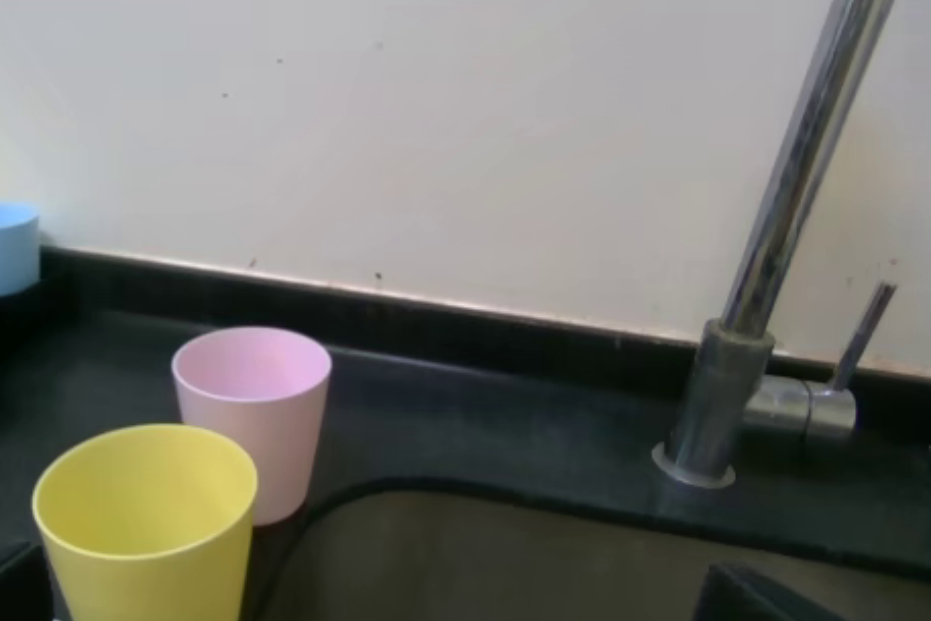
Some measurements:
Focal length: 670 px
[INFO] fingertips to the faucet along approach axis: 251 mm
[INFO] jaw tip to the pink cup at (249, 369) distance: 263 mm
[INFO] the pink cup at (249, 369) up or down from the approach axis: down
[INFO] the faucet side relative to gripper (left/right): right
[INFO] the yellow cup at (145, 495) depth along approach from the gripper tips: 138 mm
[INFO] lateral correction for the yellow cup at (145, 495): left
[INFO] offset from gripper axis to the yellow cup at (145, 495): left by 99 mm, down by 105 mm
